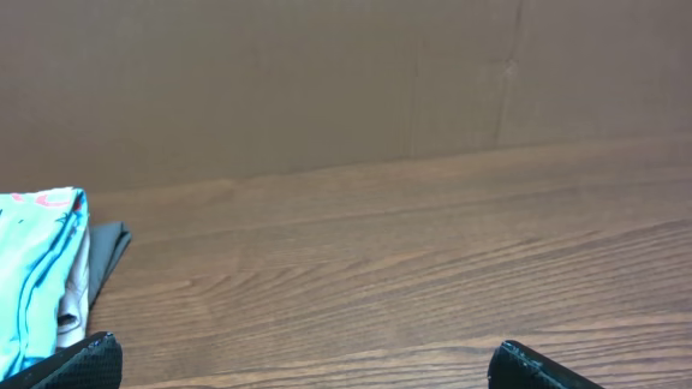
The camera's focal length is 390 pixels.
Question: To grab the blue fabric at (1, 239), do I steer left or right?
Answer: Left

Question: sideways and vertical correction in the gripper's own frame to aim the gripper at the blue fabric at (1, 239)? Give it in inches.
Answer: 10.3 inches left, 3.5 inches down

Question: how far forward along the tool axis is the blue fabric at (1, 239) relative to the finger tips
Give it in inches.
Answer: ~8.5 inches

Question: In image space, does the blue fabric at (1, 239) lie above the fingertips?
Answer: Yes

